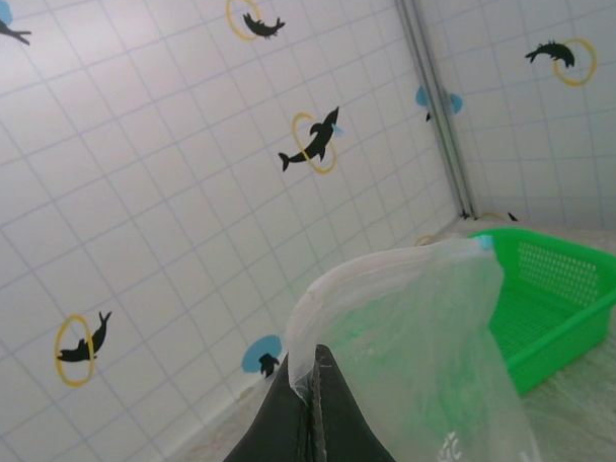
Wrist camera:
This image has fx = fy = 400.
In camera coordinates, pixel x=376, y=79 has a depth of 33 in.
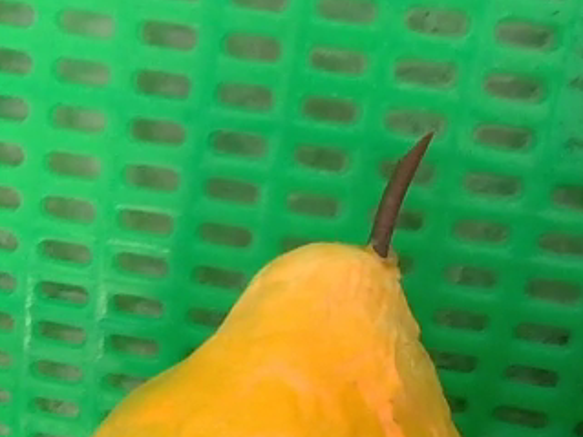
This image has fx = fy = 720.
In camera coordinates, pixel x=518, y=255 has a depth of 4 in.
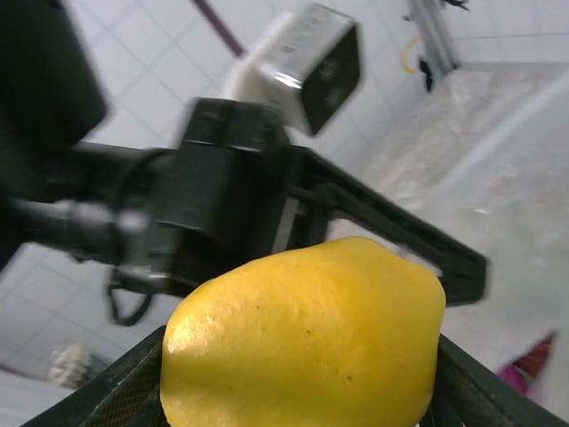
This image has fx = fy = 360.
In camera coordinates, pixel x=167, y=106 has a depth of 23 in.
